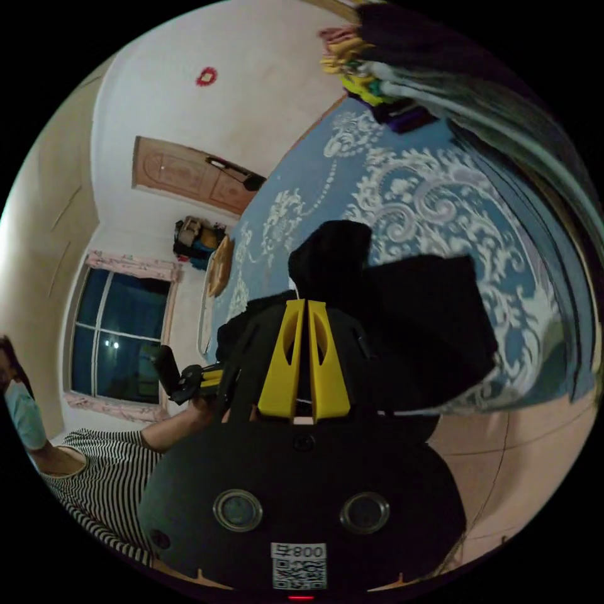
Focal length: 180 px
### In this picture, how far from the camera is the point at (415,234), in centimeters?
Estimated at 22.9 cm.

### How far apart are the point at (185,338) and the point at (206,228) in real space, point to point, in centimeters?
About 220.9 cm.

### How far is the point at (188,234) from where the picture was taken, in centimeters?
274.7 cm, roughly.

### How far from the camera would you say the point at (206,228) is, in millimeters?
The depth is 2993 mm.

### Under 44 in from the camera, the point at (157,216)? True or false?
false

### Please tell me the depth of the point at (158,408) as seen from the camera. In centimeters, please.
279.5 cm or so.

